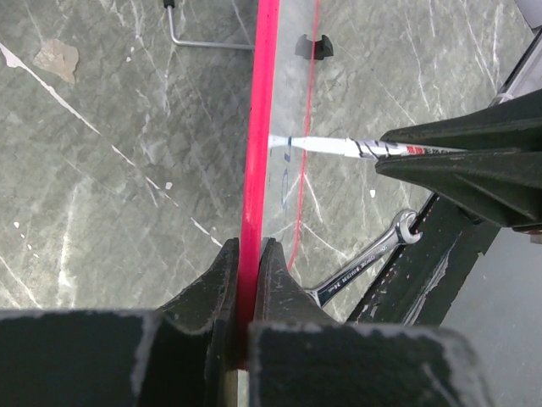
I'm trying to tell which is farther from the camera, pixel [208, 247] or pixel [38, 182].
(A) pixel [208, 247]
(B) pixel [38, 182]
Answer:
A
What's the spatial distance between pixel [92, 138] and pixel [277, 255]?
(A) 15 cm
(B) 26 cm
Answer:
B
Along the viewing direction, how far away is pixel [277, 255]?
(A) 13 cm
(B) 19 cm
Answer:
A
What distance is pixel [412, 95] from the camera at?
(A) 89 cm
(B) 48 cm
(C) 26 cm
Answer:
B
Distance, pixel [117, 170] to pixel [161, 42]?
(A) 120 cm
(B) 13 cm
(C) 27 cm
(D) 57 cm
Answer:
B
